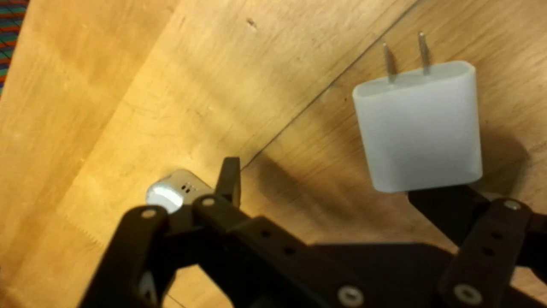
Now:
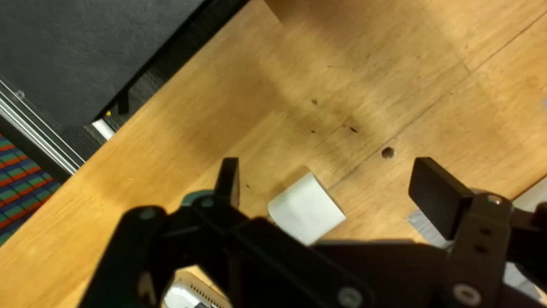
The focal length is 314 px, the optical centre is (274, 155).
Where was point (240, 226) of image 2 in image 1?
on the gripper
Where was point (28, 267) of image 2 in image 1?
[21, 155]
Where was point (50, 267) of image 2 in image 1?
[40, 155]
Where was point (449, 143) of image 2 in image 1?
out of view
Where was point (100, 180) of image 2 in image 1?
[52, 33]
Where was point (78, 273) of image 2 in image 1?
[67, 164]
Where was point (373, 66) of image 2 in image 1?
out of view
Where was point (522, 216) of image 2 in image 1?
on the gripper
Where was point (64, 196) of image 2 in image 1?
[22, 60]
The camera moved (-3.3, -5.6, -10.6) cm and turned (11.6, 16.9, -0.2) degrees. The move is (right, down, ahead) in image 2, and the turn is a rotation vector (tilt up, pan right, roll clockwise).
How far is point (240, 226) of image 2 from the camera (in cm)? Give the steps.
Same point in image 1: it moves with the camera, so can't triangulate
Estimated depth ≈ 9.2 cm
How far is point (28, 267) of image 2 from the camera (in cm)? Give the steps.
Same point in image 1: (21, 155)
Lens distortion: small
Corrected for the turn = (21, 155) rotated by (-11.6, -16.9, 0.2) degrees = (-199, 231)
Parallax in x = -199 − 28 = -227 px
Pixels from centre = -199 − 274 = -473 px
Depth = (focal length × move right − pixels from centre × move ahead) ÷ parallax = (314 × (-3.3) − (-473) × (-10.6)) ÷ (-227) = (-1036.2 − 5013.8) ÷ (-227) = -6050 ÷ (-227) = 26.7 cm
